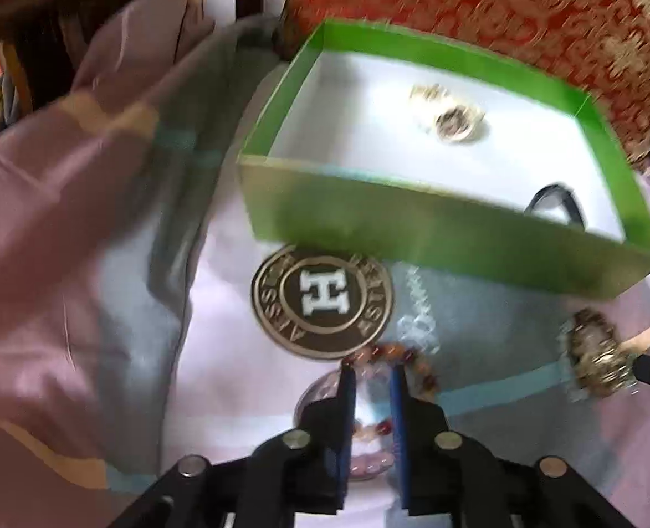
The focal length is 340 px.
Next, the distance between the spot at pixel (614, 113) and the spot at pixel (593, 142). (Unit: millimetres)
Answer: approximately 71 millimetres
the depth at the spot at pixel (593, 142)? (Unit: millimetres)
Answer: approximately 230 millimetres
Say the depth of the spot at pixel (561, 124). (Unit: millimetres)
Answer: approximately 272 millimetres
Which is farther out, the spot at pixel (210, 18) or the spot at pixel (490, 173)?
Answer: the spot at pixel (490, 173)
